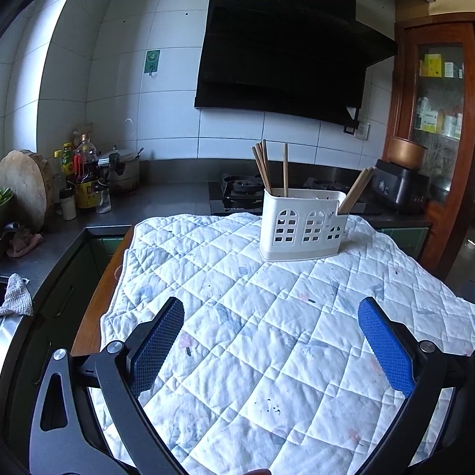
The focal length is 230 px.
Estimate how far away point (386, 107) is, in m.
1.196
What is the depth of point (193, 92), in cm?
90.3
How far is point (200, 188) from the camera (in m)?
0.986
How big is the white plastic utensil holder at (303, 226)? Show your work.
True size ≈ 15.8 cm
Opposite edges: (302, 259), (305, 189)
Size in the image = √((305 - 302)² + (259 - 189)²) = 70 px
